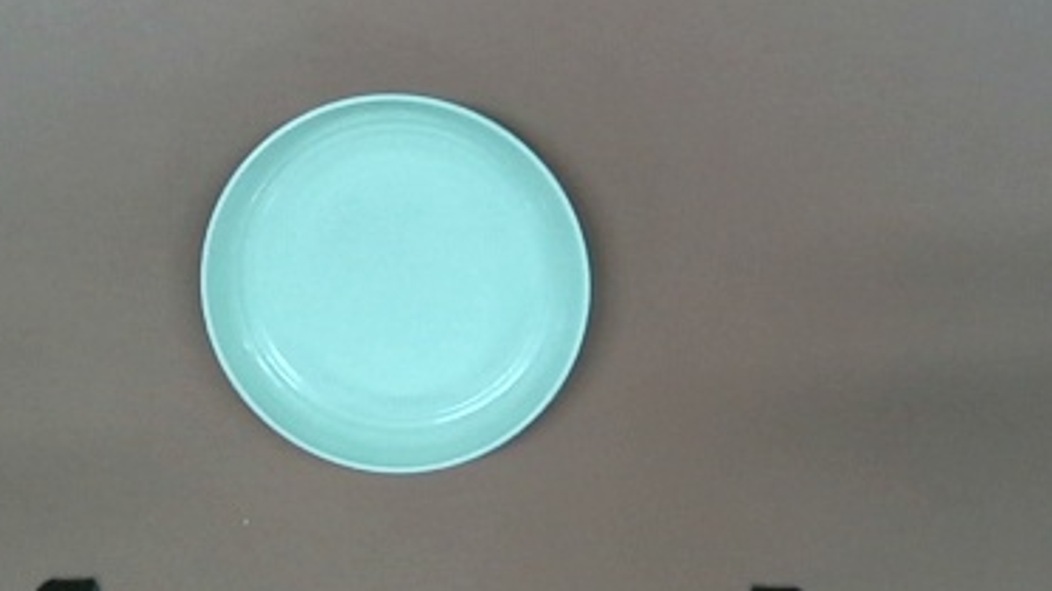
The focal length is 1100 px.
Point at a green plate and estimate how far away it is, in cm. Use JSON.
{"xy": [400, 281], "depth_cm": 57.8}
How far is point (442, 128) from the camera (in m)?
0.557
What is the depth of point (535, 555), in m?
0.608
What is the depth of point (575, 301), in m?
0.562
